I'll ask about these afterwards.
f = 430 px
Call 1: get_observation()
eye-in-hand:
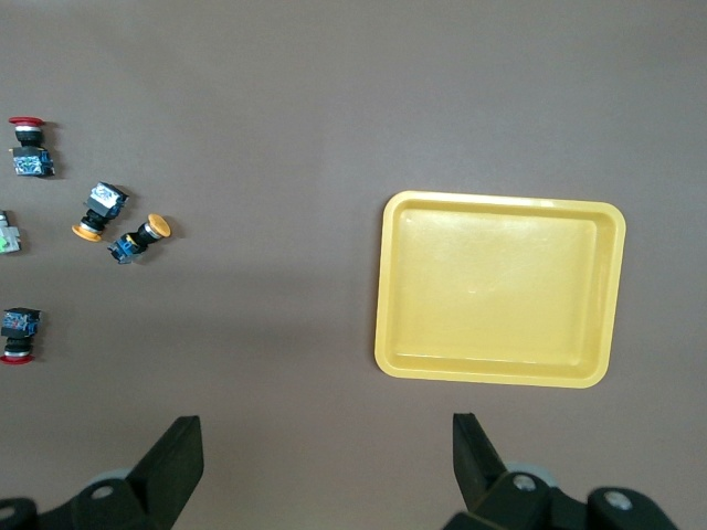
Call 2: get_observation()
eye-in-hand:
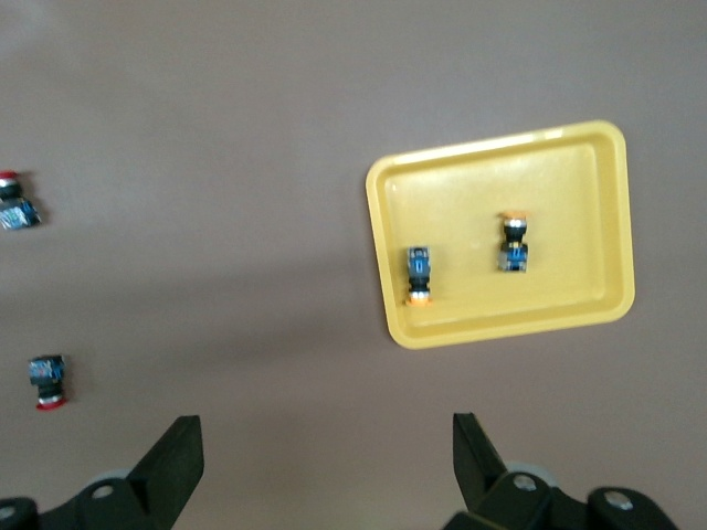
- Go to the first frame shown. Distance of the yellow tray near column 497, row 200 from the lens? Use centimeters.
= 59.1
